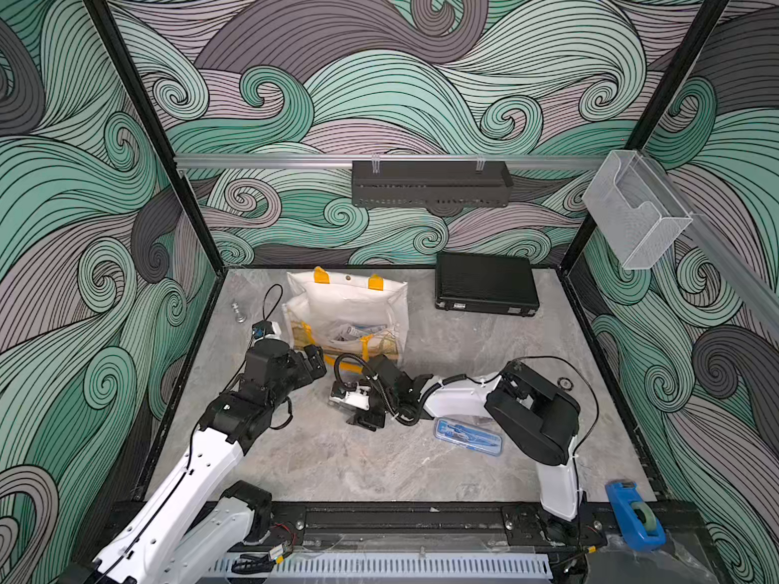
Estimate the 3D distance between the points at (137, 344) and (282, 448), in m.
0.42
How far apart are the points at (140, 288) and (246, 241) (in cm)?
39.4
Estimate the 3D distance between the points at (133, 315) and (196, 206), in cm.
39.6
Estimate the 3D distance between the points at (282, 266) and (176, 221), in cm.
35.3
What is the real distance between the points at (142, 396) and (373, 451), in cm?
57.2
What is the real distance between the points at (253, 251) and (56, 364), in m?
0.67
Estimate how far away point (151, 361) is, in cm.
91.6
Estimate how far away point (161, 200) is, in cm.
96.0
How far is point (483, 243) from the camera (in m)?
1.22
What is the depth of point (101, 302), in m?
0.75
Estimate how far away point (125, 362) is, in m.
0.82
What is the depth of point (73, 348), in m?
0.69
